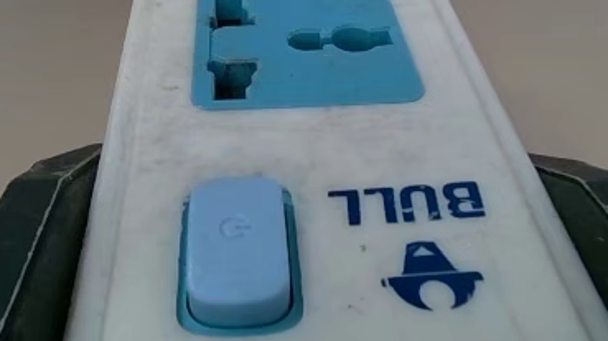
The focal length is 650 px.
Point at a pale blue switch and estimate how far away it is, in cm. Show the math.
Location: (238, 261)
Endpoints: (237, 178), (237, 326)
Size in pixels = 326 - 178 = 148 px
Actual size ~ 1.6 cm
Depth = focal length * actual size / size in pixels = 650 * 1.6 / 148 = 7.0 cm
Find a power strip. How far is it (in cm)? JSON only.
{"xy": [315, 158], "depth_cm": 8.1}
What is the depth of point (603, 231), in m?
0.070
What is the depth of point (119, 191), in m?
0.077
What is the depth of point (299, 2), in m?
0.113
